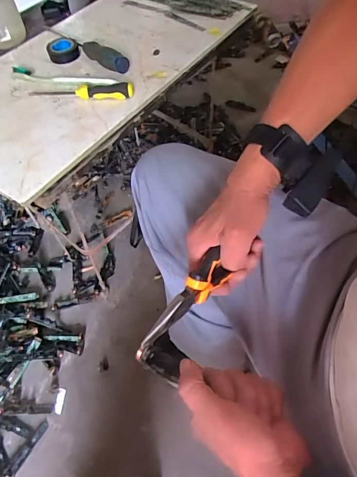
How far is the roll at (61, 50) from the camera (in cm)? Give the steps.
Edges: (46, 50), (79, 50)
Actual size parallel to the image plane ≈ 5.3 cm
Apparent size = 79 - 46 = 33 px
Focal length ≈ 360 px
Distance from the camera = focal length × actual size / apparent size = 360 × 5.3 / 33 = 57.8 cm
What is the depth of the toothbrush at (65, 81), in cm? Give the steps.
Edges: (12, 68), (118, 83)
Actual size parallel to the image plane ≈ 17.0 cm
Apparent size = √((118 - 12)² + (83 - 68)²) = 107 px
Distance from the camera = focal length × actual size / apparent size = 360 × 17.0 / 107 = 57.2 cm
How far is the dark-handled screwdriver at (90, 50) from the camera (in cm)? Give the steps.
Edges: (45, 26), (129, 68)
Actual size parallel to the image plane ≈ 15.9 cm
Apparent size = √((129 - 45)² + (68 - 26)²) = 94 px
Distance from the camera = focal length × actual size / apparent size = 360 × 15.9 / 94 = 60.9 cm
